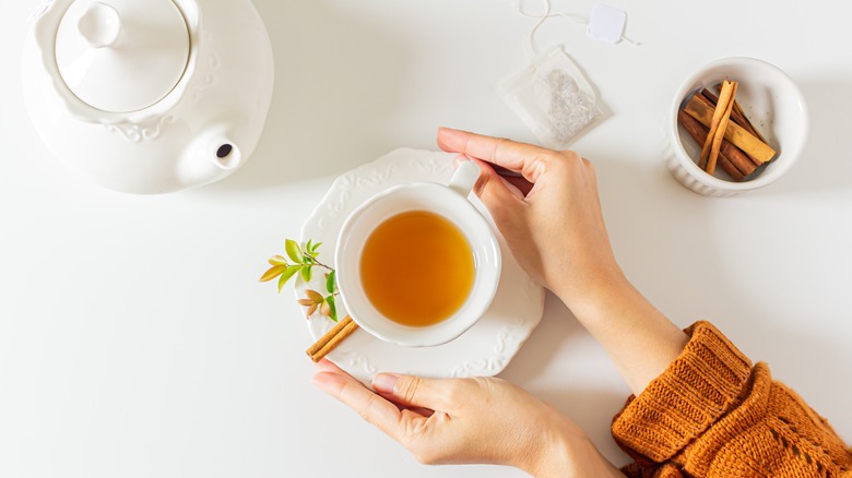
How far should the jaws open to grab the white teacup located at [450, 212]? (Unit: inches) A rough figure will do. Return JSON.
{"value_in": 4}
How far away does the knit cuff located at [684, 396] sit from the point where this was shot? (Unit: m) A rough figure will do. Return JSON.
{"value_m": 0.49}
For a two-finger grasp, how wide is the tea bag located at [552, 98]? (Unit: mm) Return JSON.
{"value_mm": 48}
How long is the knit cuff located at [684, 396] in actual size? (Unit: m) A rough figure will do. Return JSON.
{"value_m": 0.09}
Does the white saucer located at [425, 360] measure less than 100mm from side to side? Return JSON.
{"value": false}
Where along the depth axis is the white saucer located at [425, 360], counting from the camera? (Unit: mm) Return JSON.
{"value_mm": 523}
